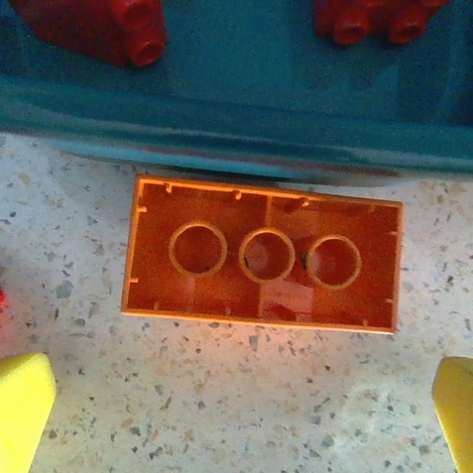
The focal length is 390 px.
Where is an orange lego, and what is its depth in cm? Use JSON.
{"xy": [220, 252], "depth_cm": 9.0}
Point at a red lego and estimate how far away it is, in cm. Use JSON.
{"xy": [348, 19], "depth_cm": 10.2}
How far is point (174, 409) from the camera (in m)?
0.11
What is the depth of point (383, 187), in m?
0.12
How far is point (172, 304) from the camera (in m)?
0.09
